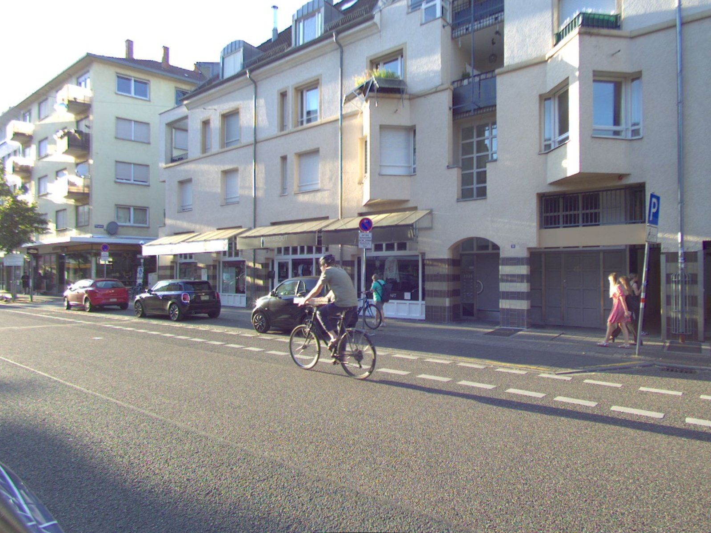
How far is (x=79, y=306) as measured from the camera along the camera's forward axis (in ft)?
66.5

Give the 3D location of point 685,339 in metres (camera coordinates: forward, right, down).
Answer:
(10.07, 7.60, 1.62)

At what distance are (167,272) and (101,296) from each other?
510 cm

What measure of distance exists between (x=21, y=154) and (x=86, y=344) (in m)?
40.6

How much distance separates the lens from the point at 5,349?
876 centimetres

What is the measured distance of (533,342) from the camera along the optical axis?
33.8ft

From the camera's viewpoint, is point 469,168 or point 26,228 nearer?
point 469,168

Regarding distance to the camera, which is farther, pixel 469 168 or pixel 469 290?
pixel 469 168

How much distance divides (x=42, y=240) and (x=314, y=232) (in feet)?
99.8

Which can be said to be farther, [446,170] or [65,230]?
[65,230]

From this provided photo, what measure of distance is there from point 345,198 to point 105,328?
29.3 ft

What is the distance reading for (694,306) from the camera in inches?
397

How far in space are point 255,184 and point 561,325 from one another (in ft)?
44.9

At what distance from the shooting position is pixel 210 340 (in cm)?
1082

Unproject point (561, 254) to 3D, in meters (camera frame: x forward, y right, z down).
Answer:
(13.28, 6.24, -0.37)

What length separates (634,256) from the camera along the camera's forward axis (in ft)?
41.0

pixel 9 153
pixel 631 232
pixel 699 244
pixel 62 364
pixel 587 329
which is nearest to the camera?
pixel 62 364

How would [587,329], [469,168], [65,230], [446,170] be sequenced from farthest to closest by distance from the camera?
[65,230]
[469,168]
[446,170]
[587,329]

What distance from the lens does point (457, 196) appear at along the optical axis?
13.9 m

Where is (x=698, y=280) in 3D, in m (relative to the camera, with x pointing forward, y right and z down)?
(10.06, 7.91, 0.31)

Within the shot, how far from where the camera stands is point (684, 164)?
10168 millimetres

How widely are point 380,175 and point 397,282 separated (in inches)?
144

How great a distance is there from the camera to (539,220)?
12.5 m
